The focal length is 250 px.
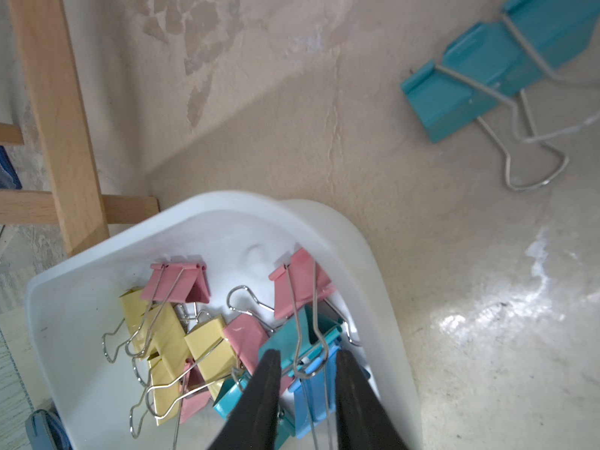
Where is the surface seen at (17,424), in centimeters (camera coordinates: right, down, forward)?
(-51.2, 33.7, 47.7)

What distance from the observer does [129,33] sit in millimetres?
177

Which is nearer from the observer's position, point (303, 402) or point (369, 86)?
point (369, 86)

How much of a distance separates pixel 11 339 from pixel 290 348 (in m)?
0.570

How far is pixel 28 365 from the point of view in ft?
1.376

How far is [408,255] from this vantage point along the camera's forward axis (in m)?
0.122

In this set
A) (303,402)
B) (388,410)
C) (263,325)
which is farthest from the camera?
(263,325)

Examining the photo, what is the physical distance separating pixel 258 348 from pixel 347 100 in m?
0.139

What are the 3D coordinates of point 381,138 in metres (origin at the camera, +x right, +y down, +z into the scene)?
(0.039, -0.038, 0.117)

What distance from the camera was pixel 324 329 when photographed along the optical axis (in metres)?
0.138

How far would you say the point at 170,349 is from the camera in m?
0.193

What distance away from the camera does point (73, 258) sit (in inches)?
5.46

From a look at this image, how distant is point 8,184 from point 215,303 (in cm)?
30.9

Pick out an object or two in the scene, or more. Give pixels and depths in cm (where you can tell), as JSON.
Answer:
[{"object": "table", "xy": [381, 163], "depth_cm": 11.9}, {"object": "blue clip", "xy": [315, 399]}]

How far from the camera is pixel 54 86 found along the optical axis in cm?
13.5

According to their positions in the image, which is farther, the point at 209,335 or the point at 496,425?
the point at 209,335

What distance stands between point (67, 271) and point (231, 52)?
0.149m

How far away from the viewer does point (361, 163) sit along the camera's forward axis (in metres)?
0.123
